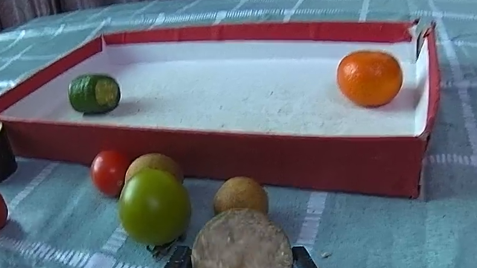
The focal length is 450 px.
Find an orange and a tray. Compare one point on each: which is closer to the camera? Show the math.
Orange: at (370, 78), depth ≈ 28.5 cm
Tray: at (229, 99), depth ≈ 33.8 cm
Comparison: 28.5 < 33.8
Answer: orange
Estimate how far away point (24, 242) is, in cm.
22.1
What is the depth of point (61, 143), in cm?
27.8
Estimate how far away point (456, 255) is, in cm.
17.4
